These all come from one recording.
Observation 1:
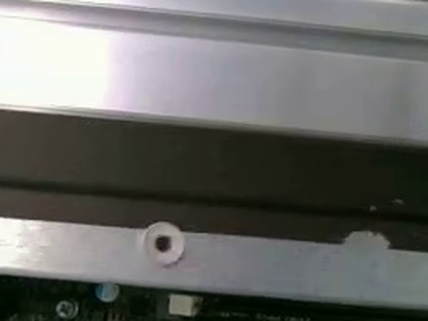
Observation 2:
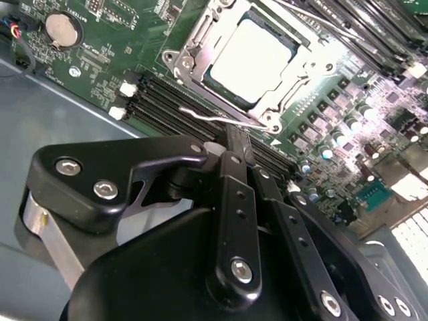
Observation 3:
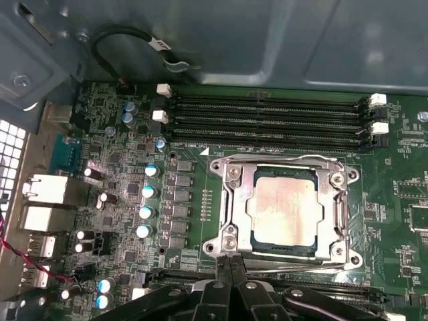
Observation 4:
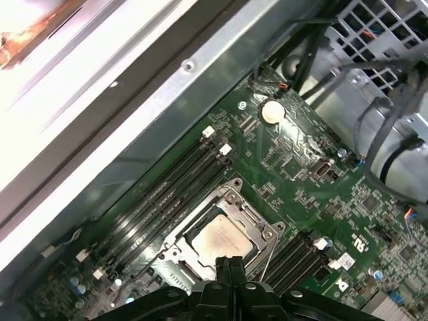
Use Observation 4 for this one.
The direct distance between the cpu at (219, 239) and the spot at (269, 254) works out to 0.047 m.
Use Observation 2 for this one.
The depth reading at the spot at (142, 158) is 0.091 m.
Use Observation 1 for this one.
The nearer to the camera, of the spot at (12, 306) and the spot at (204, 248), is the spot at (204, 248).
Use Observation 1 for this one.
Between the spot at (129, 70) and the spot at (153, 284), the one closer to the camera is the spot at (153, 284).
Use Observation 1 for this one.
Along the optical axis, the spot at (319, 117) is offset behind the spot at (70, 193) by 0.172 m.
